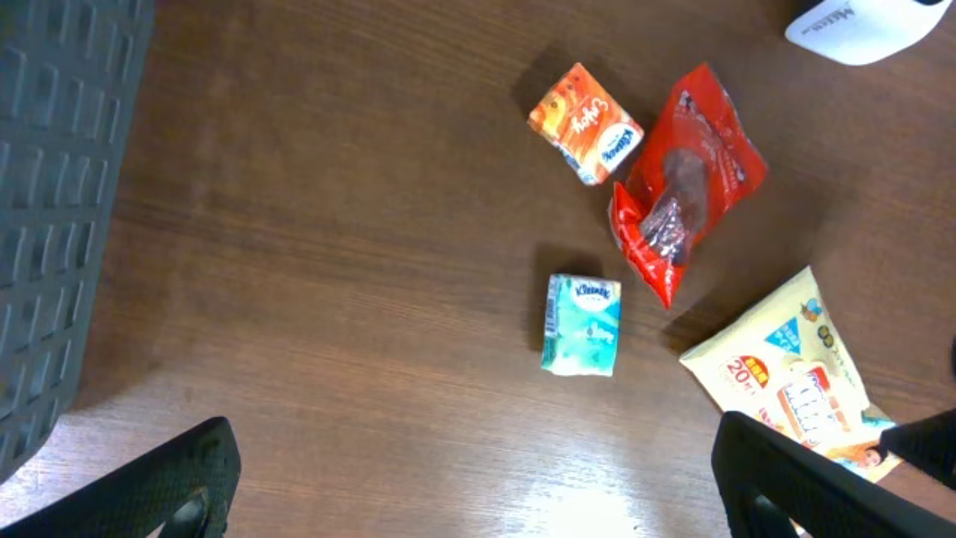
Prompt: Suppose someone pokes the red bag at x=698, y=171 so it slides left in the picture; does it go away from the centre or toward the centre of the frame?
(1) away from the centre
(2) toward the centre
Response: 2

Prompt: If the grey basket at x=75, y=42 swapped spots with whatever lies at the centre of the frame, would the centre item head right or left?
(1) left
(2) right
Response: 1

